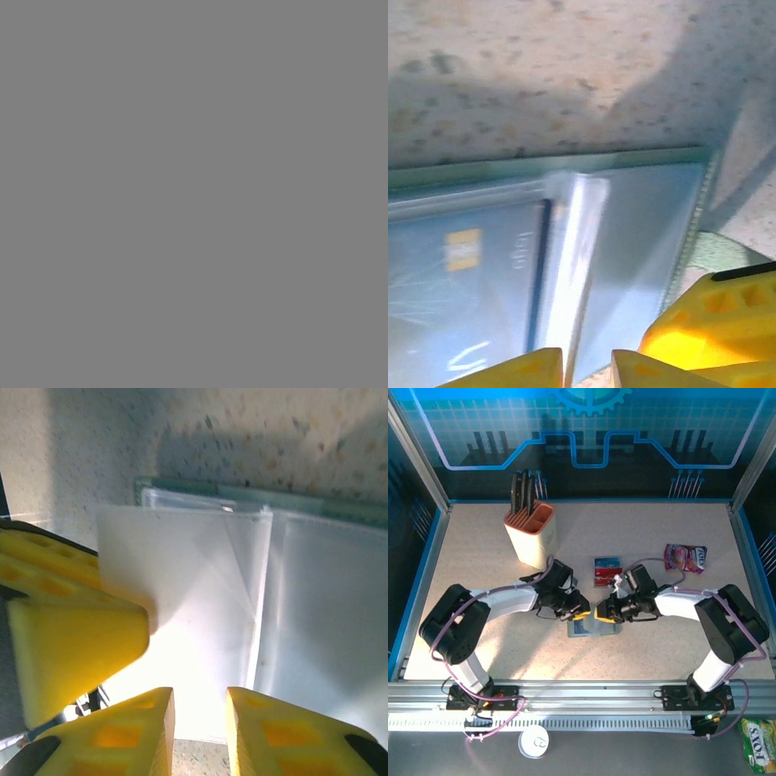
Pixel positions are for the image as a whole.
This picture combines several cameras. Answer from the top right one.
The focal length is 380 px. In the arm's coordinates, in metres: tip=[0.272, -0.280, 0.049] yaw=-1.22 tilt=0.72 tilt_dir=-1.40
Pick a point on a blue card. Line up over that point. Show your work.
Blue card: at (438, 289)
Where the gripper would land: (520, 302)
Offset right in the picture ~ -0.021 m
Offset up in the picture ~ 0.017 m
Picture right, in the arm's axes = (cos(yaw), sin(yaw)) = (cos(-1.22), sin(-1.22)) = (0.344, -0.939)
Picture up, in the arm's axes = (-sin(yaw), cos(yaw)) = (0.939, 0.344)
Move = offset right * picture right + offset up * picture up = -0.021 * (0.344, -0.939) + 0.017 * (0.939, 0.344) = (0.009, 0.026) m
Goal = tip + move = (0.272, -0.280) + (0.009, 0.026) = (0.281, -0.254) m
Length of the move = sqrt(0.009**2 + 0.026**2) = 0.028 m
Lined up already (within 0.02 m)? 0.028 >= 0.02, so no
